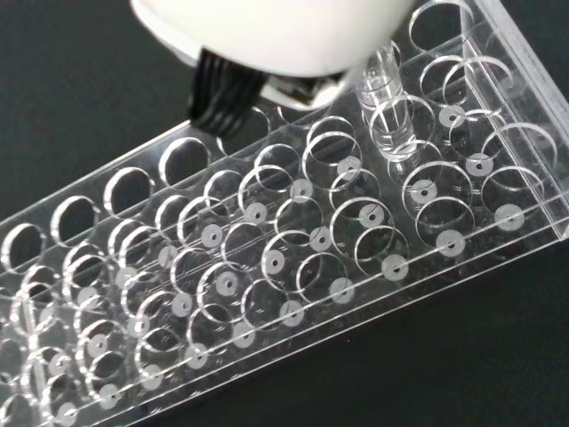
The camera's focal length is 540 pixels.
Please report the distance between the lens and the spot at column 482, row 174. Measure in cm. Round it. about 22 centimetres
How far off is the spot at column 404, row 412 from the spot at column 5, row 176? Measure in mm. about 249 millimetres
